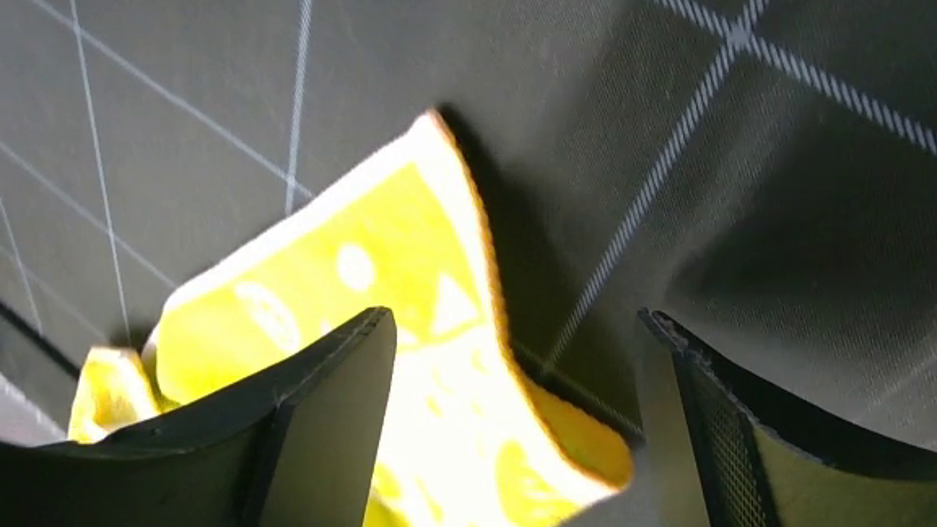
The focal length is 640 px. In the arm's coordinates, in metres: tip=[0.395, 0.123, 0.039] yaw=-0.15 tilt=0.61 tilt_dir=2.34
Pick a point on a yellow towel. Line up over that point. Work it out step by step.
Yellow towel: at (490, 461)
Going straight down, the gripper lands at: (561, 269)
Offset right in the picture ≈ -0.019 m
Offset up in the picture ≈ -0.076 m
Picture right, in the arm's axes = (cos(yaw), sin(yaw)) = (cos(-0.15), sin(-0.15)) = (0.989, -0.149)
Picture up, in the arm's axes = (-sin(yaw), cos(yaw)) = (0.149, 0.989)
Move = offset right × picture right + offset up × picture up = -0.019 × (0.989, -0.149) + (-0.076) × (0.149, 0.989) = (-0.030, -0.072) m
Target = tip + move = (0.395, 0.123) + (-0.030, -0.072) = (0.365, 0.051) m
Distance to move = √((-0.030)² + (-0.072)²) = 0.078 m
Already lined up (within 0.02 m)? 0.078 ≥ 0.02, so no
